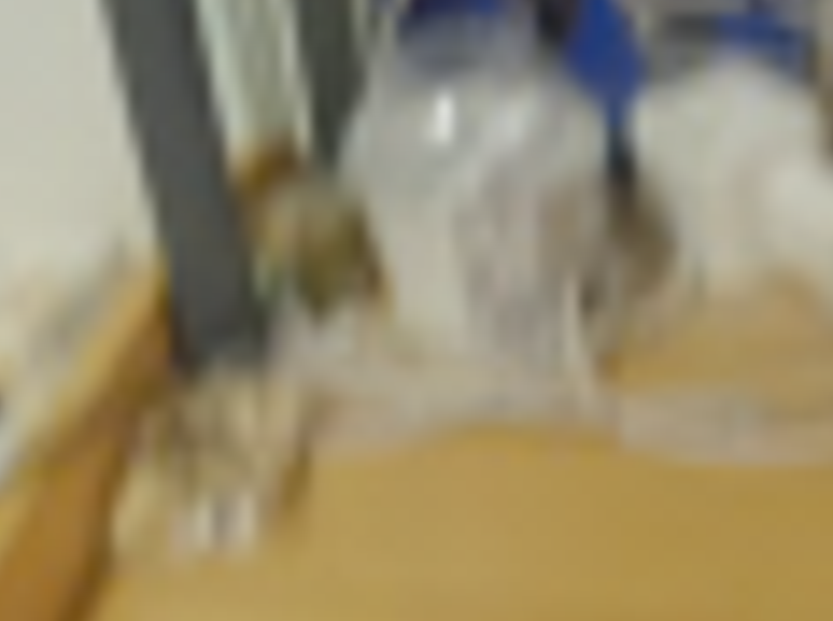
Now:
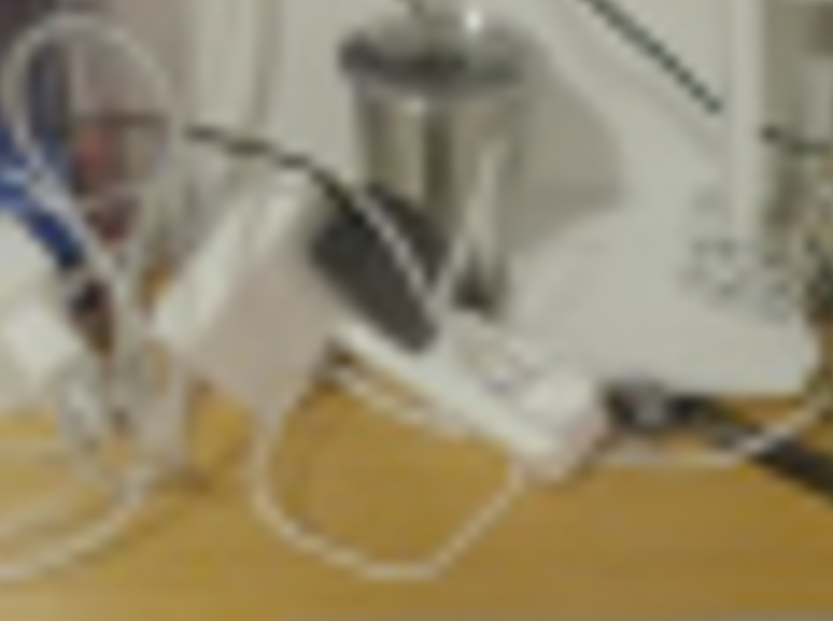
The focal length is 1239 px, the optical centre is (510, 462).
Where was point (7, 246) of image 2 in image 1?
[748, 96]
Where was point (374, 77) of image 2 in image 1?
out of view
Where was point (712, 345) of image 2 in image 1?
out of view
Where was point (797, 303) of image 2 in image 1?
out of view
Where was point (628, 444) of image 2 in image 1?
out of view
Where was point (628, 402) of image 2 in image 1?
out of view
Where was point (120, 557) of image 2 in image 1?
out of view
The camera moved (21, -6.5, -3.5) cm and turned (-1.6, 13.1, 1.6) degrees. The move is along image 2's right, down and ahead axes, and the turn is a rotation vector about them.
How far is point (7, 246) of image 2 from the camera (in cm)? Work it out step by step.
In image 1: (748, 96)
Lens distortion: too large to triangulate
Estimated depth ≈ 52.1 cm
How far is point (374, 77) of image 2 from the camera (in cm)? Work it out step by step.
In image 1: out of view, so can't triangulate
Estimated depth ≈ 50.5 cm
